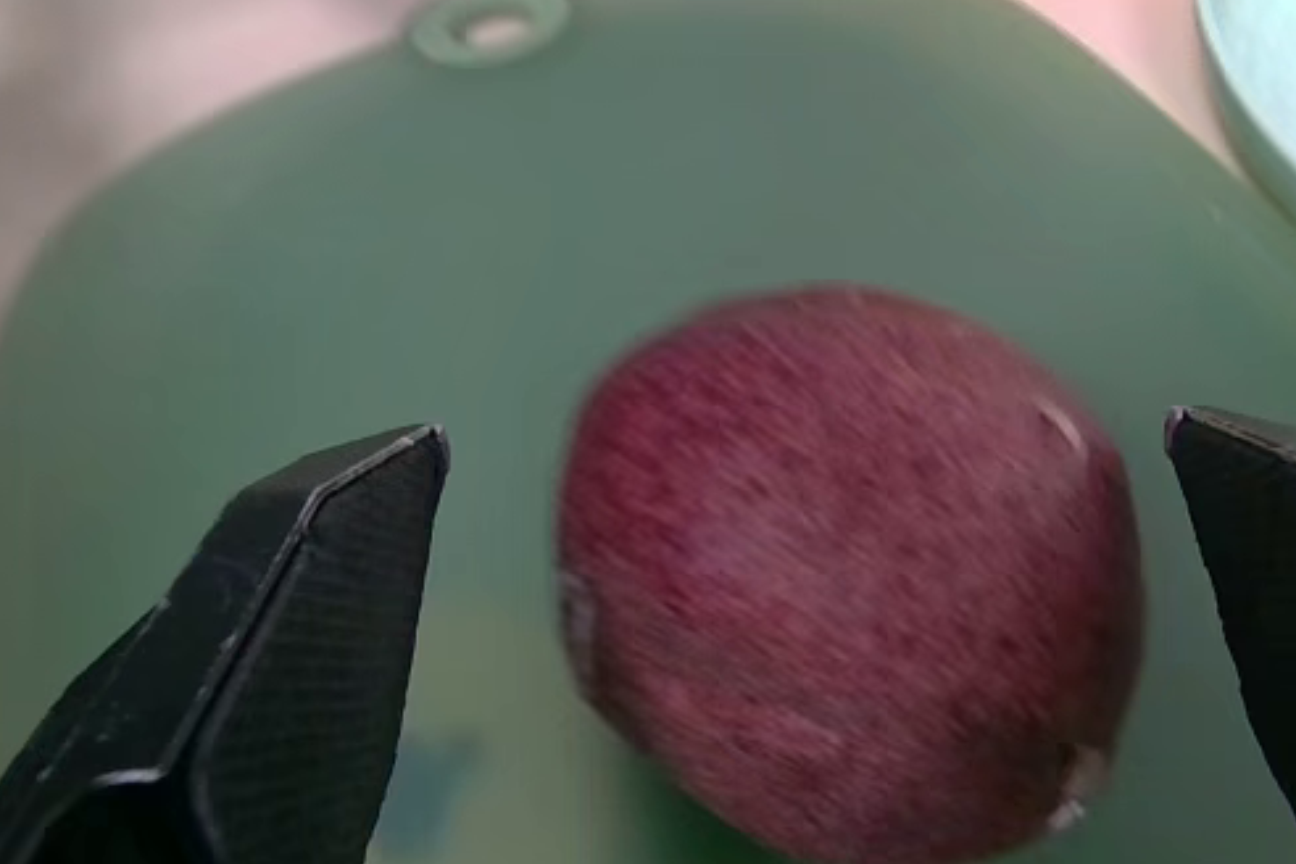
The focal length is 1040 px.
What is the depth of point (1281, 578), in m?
0.081
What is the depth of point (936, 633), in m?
0.084
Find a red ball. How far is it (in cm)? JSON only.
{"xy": [857, 601], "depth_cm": 8.4}
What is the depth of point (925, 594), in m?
0.084
